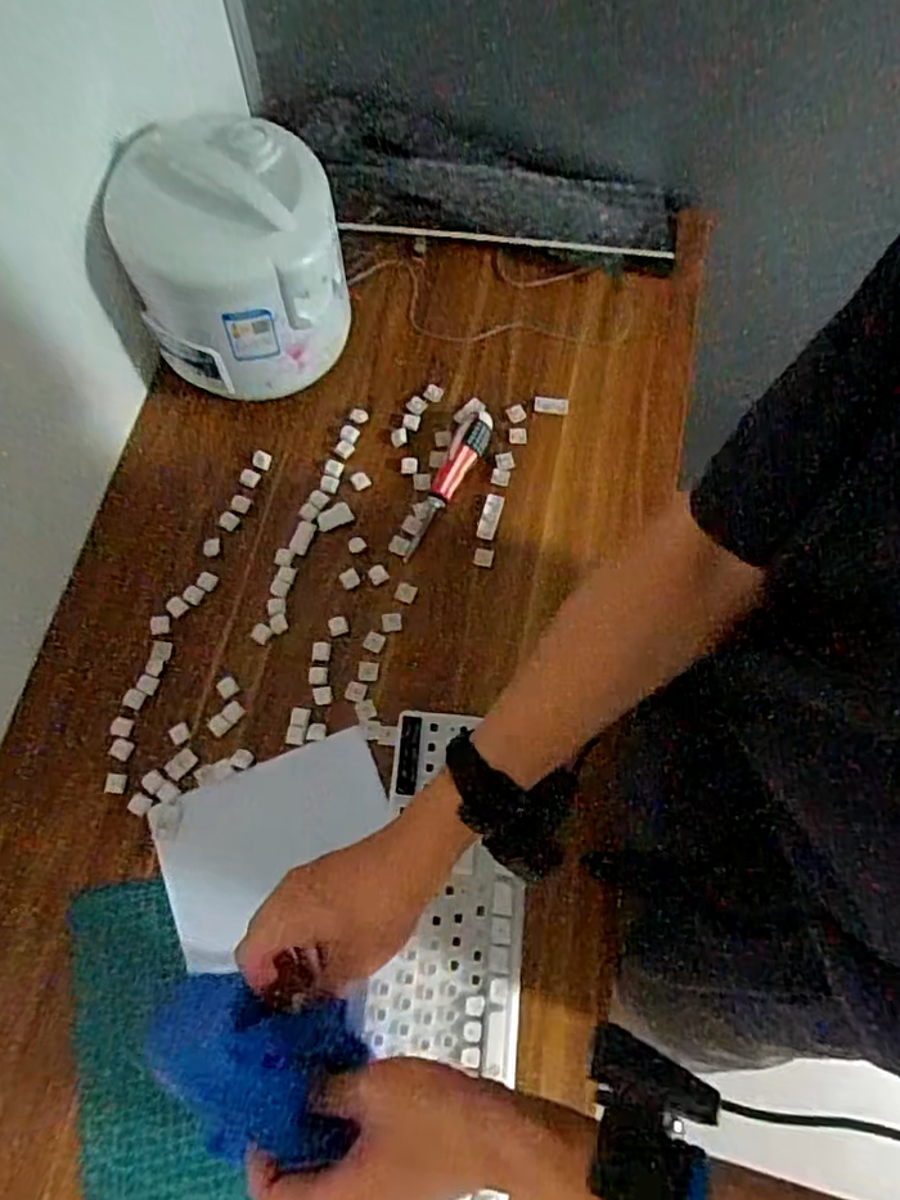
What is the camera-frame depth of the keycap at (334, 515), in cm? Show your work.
Edges: (317, 524), (351, 510)
Actual span across the view ≈ 3.9 cm
Span in the image = √((351 − 317)² + (524 − 510)²) = 37 px
Focal length ≈ 730 px
Depth = focal length × actual span / span in the image = 730 × 3.9 / 37 = 76.9 cm
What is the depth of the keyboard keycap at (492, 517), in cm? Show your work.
Edges: (496, 494), (483, 541)
Actual span across the view ≈ 5.1 cm
Span in the image = √((496 − 483)² + (541 − 494)²) = 49 px
Depth = focal length × actual span / span in the image = 730 × 5.1 / 49 = 76.0 cm
